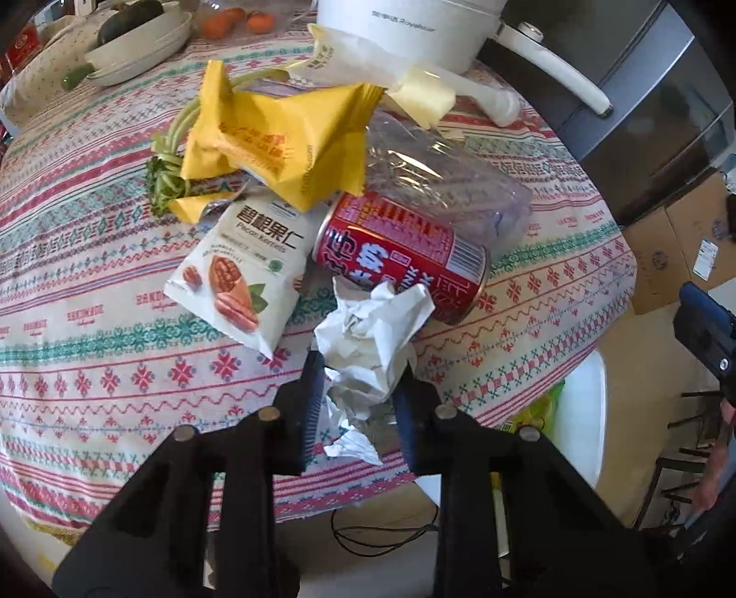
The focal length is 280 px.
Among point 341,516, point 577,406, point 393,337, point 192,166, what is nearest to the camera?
point 393,337

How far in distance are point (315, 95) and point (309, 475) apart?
184 millimetres

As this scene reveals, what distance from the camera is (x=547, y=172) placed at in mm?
237

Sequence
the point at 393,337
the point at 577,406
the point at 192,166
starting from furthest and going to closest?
the point at 577,406, the point at 192,166, the point at 393,337

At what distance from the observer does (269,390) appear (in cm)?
13.9

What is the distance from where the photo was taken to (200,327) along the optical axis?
142 millimetres

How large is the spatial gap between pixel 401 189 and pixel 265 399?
135mm

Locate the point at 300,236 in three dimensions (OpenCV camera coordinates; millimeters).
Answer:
(-30, -29, 150)

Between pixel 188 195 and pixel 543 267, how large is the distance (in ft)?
0.894

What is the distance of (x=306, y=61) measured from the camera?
0.147 meters

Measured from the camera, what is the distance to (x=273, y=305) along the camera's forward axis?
13.7 cm

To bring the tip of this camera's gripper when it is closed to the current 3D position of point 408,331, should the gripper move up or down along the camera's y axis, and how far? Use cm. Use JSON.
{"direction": "up", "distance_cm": 2.0}

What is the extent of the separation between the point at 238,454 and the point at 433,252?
0.370 feet

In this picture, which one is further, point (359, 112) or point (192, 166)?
point (192, 166)

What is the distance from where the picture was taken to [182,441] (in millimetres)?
61

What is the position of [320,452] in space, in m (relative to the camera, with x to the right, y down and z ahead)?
(-0.019, 0.088, 0.134)

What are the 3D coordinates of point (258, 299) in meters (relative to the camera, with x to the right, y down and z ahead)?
(-0.049, 0.005, 0.136)

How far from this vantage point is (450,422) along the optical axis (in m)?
0.070

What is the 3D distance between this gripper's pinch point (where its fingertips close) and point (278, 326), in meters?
0.043

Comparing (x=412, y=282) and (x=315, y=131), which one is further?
(x=412, y=282)

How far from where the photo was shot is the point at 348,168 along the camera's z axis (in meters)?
0.122

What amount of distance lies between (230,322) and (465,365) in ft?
0.460

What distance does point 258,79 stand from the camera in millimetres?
146

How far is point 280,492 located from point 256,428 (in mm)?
94

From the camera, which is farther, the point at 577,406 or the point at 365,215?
the point at 577,406

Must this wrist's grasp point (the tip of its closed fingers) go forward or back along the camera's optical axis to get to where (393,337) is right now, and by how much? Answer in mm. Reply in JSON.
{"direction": "back", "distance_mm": 32}

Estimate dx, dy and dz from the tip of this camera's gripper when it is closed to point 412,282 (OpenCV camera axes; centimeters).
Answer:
(2.7, -3.8, 0.1)
